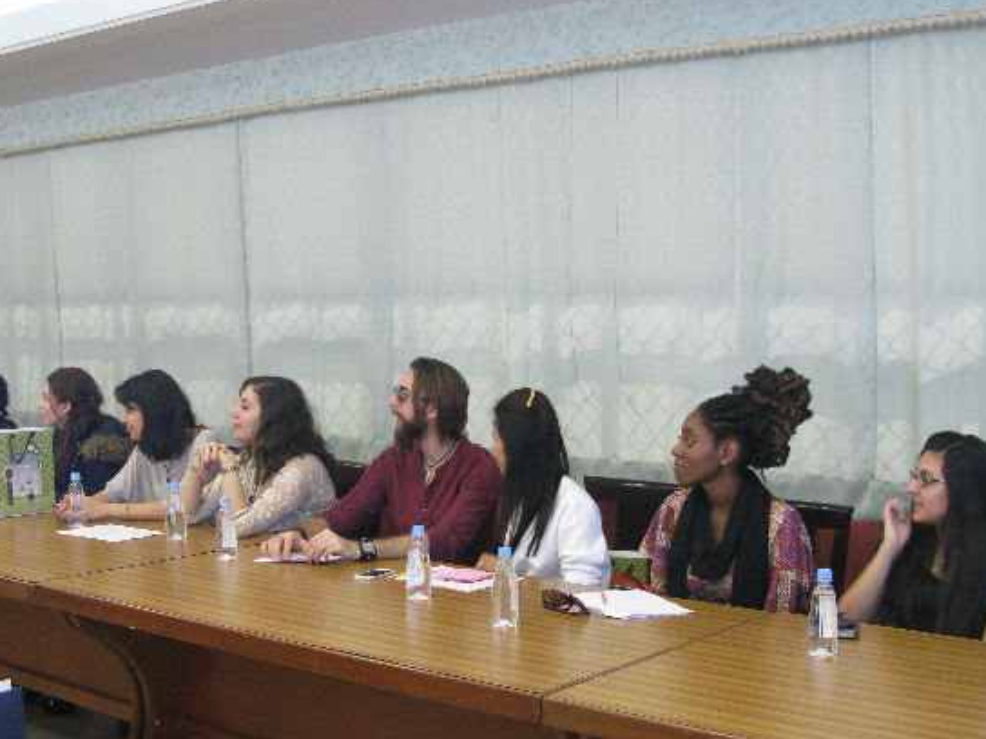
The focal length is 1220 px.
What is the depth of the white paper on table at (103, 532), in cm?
392.0
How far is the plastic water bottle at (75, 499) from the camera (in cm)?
402.7
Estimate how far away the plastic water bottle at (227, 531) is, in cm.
347.5
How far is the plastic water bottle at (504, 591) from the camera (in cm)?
264.6
